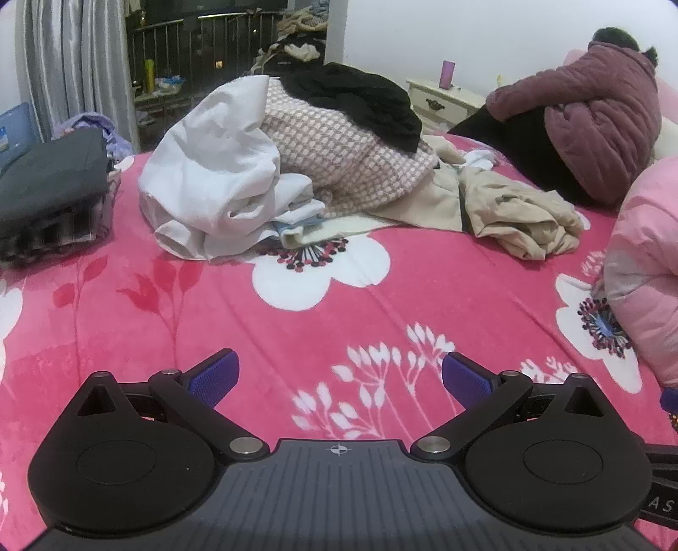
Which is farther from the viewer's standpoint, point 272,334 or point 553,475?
point 272,334

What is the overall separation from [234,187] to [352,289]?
185 mm

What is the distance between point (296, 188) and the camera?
1.346 feet

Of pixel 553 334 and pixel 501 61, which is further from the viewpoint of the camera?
pixel 501 61

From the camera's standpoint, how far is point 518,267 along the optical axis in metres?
0.441

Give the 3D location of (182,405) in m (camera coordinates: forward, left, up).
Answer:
(0.074, 0.043, -0.035)

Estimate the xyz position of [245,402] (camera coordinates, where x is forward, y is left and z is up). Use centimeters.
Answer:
(25.8, 8.5, -11.0)

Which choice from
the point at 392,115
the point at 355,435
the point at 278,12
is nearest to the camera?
the point at 355,435

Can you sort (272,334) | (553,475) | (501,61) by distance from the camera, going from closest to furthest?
(553,475) < (272,334) < (501,61)

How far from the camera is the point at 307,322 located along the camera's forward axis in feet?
1.092

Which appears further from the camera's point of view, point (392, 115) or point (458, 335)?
point (392, 115)

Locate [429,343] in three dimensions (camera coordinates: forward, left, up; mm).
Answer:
(321, -93, -68)

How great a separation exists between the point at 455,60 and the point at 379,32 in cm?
46.4

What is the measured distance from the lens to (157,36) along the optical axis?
75.85 inches

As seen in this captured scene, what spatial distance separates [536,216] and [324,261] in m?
0.335

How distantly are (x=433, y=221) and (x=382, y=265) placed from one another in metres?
0.146

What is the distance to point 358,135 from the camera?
0.415 metres

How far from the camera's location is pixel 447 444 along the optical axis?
0.061 m

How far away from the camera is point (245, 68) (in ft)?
8.189

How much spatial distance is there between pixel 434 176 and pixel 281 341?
374 millimetres

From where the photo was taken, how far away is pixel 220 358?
4.81 inches

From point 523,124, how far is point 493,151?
0.153m

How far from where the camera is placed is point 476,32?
123.9 cm
